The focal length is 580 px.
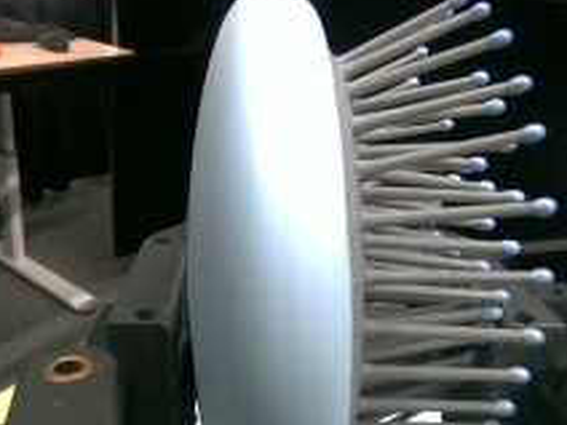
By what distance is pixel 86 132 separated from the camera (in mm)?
2244

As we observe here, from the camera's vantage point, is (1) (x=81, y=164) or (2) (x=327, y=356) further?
(1) (x=81, y=164)

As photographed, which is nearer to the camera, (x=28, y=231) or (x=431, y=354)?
(x=431, y=354)

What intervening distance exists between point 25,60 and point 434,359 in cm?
124.9

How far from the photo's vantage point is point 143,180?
1.561 m

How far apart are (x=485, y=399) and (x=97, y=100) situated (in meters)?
2.315

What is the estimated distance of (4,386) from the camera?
4.339 ft

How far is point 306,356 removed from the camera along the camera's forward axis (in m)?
0.063

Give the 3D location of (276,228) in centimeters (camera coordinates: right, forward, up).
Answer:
(-0.1, 6.3, -0.2)

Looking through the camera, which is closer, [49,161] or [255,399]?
[255,399]

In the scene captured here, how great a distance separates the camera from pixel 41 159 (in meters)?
2.097

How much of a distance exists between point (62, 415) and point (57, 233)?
2.054m

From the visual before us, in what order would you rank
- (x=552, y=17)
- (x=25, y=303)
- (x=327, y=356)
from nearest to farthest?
1. (x=327, y=356)
2. (x=552, y=17)
3. (x=25, y=303)

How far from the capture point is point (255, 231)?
0.063 m

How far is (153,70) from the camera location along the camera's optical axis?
56.83 inches

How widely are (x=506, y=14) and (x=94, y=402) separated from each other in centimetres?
124.2

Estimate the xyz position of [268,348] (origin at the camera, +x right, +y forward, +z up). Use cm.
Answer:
(-0.2, 6.3, -1.5)

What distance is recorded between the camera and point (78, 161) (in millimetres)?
2267

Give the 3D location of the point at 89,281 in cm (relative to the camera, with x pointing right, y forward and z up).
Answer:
(-59.7, 174.4, -21.5)

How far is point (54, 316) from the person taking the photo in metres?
1.584

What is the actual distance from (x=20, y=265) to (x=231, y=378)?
1.842 metres

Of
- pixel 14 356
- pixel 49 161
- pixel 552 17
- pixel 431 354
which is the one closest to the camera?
pixel 431 354

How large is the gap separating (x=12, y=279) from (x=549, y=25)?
1552 millimetres
